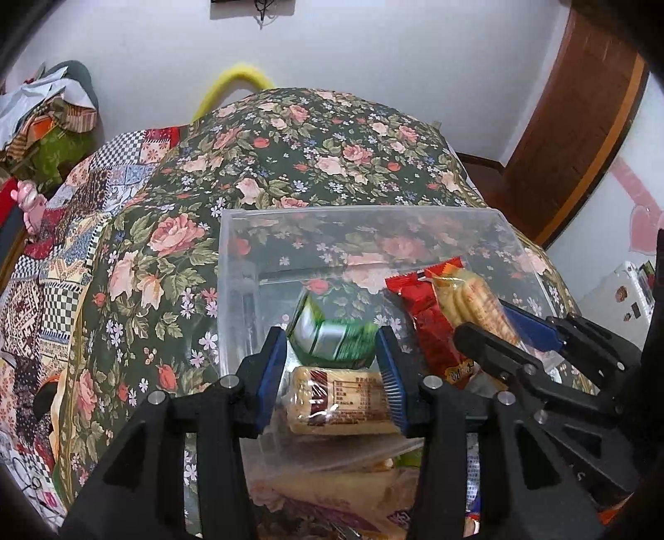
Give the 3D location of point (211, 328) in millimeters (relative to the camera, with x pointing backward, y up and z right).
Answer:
(-180, -47, -95)

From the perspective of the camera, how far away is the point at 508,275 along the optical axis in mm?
206

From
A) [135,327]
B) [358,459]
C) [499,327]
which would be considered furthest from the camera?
[135,327]

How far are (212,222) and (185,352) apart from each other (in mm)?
152

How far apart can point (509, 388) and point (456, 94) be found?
5.996 feet

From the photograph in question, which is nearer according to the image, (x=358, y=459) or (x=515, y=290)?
(x=358, y=459)

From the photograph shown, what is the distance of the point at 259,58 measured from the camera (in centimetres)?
90.9

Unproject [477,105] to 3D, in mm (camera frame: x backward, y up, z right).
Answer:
(-1322, 1155, 1021)

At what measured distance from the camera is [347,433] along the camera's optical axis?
112 mm

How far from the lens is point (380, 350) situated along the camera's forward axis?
0.339 ft

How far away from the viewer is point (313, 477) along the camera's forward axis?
0.279 feet

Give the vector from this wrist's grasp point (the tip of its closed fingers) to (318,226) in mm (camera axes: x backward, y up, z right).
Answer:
(-48, 65, -11)

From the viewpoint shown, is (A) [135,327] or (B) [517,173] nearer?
(A) [135,327]

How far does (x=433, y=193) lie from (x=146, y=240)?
474 mm

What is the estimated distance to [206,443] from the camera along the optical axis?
4.8 centimetres

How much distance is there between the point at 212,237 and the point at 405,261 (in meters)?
0.19

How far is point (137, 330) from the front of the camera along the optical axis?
0.550ft

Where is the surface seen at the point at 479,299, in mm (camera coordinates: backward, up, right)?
(-121, -17, 78)

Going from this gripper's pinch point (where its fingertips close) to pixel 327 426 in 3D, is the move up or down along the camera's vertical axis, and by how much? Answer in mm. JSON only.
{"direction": "down", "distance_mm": 45}

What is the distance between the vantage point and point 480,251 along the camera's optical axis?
0.776 feet

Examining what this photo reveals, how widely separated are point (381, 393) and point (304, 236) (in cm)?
11.9

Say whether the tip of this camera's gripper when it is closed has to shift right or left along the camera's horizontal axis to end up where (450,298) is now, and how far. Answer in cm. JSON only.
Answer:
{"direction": "right", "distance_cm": 6.3}

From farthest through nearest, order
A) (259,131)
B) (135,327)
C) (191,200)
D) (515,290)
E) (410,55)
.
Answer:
(410,55), (259,131), (191,200), (515,290), (135,327)

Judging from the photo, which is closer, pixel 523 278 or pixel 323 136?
pixel 523 278

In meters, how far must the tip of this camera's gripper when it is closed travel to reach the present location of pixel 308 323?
0.02

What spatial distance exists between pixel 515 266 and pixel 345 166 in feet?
1.11

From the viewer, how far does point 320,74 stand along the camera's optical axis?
3.502 ft
